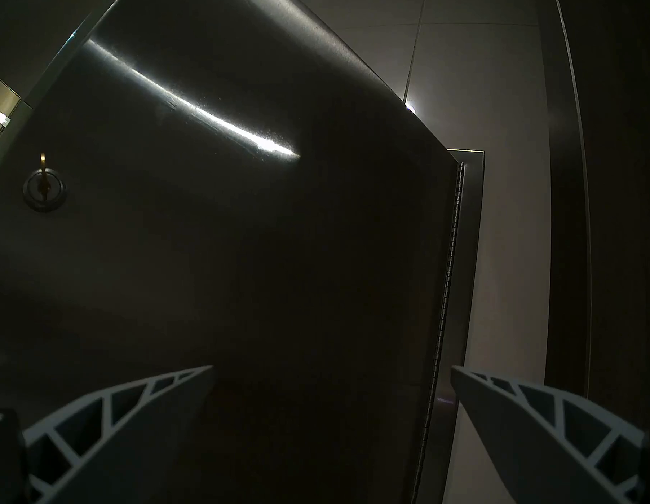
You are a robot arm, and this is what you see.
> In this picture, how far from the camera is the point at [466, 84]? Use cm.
50.8 cm
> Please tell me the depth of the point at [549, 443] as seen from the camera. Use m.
0.062 m
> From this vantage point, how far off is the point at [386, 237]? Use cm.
34.8 cm
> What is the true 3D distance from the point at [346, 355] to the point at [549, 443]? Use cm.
24.4 cm
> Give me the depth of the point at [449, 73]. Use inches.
20.7 in
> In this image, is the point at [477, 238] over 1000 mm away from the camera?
no
